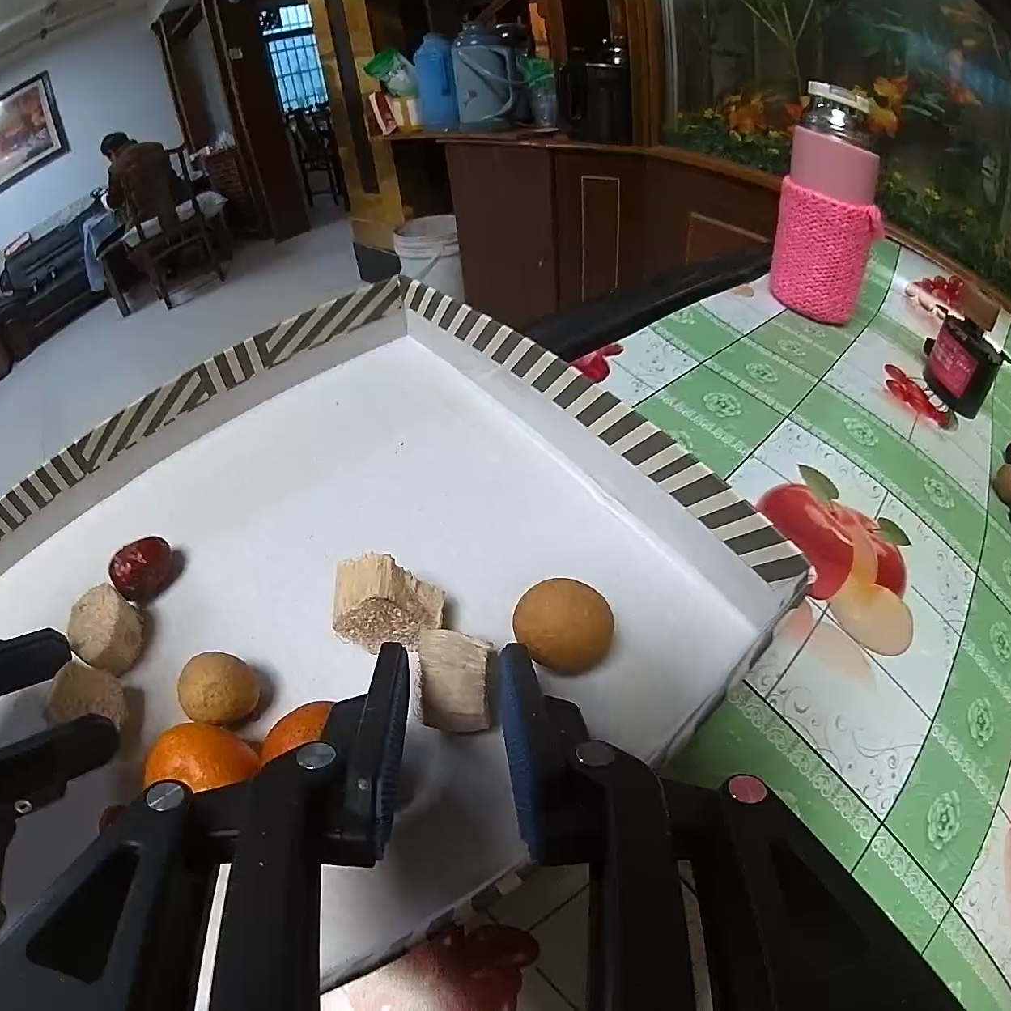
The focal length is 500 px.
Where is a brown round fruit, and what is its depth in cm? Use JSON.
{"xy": [563, 622], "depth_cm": 12.8}
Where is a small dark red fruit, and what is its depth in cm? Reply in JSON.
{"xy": [141, 567], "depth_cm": 16.0}
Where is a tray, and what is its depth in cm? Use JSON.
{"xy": [392, 421], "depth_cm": 21.3}
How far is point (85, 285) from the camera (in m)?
2.819
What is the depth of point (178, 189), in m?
2.120
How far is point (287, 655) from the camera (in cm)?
15.1
